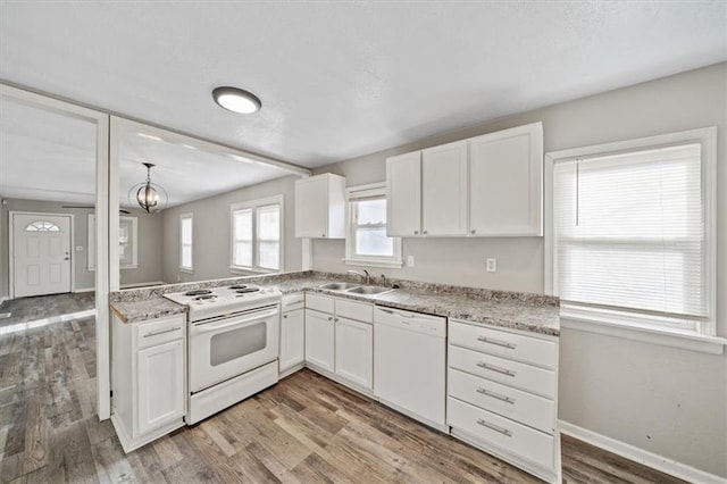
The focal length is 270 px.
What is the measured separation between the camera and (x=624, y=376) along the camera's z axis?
1796 mm

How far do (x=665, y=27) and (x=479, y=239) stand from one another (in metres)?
1.56

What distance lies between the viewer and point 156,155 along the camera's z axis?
3.33 meters

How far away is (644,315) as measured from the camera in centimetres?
175

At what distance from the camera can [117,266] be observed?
2109 mm

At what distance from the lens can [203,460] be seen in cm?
172

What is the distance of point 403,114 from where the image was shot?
2240 millimetres

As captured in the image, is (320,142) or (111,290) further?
(320,142)

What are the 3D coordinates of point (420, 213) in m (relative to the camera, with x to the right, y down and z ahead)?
(0.52, -0.26, 2.46)

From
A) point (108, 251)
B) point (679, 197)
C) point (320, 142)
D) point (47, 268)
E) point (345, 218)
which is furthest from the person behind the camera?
point (47, 268)

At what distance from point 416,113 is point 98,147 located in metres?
2.49

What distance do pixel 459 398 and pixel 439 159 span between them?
185cm

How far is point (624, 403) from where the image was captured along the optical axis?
70.4 inches

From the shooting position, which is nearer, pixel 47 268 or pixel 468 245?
pixel 468 245

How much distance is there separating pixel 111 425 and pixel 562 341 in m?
3.44

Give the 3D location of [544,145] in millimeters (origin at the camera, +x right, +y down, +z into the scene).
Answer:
(1413, -749, 2111)

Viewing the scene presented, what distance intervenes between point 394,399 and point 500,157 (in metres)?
2.09

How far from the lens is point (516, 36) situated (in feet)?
4.53

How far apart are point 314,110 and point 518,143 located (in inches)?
62.2

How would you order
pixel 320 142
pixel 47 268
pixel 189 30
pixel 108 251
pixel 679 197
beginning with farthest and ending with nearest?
pixel 47 268 → pixel 320 142 → pixel 108 251 → pixel 679 197 → pixel 189 30

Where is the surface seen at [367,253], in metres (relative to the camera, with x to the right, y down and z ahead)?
(0.05, 0.15, 3.29)

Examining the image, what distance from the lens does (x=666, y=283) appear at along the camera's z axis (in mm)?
1699

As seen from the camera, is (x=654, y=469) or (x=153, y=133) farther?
(x=153, y=133)
